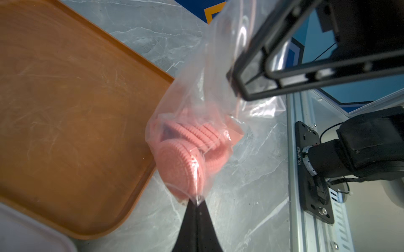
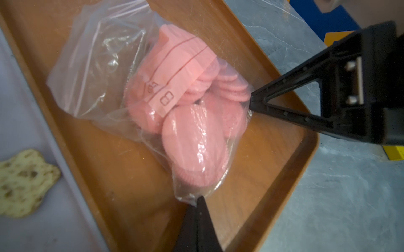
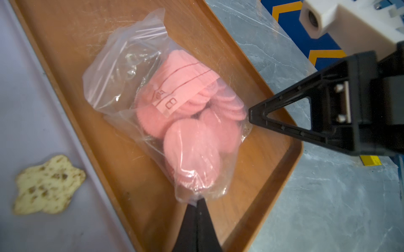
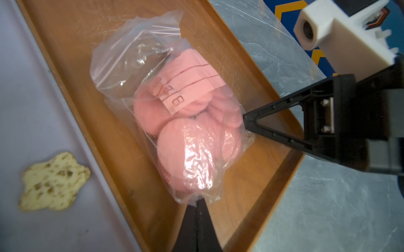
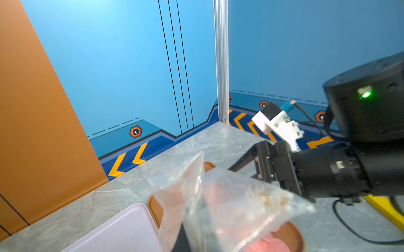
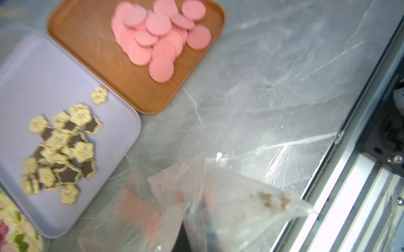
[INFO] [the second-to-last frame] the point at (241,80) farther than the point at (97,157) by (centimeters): 19
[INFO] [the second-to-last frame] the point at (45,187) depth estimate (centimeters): 39
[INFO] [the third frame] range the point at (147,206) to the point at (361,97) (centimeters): 16
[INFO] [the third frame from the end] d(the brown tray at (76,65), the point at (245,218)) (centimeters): 19
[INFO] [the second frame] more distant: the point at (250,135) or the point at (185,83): point at (250,135)
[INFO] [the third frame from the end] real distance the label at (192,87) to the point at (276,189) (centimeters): 13
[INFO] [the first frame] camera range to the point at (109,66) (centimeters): 22
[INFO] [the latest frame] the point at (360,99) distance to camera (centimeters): 21
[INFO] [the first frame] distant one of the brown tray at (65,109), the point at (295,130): point at (295,130)
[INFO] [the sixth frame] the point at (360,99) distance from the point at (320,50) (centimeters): 9
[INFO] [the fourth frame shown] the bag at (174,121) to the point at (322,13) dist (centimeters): 16
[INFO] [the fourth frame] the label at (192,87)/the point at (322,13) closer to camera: label at (192,87)
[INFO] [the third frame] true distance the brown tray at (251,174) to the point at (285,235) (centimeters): 6
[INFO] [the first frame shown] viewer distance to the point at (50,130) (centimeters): 16
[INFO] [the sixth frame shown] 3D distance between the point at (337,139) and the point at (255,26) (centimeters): 21
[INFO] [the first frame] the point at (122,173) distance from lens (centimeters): 17
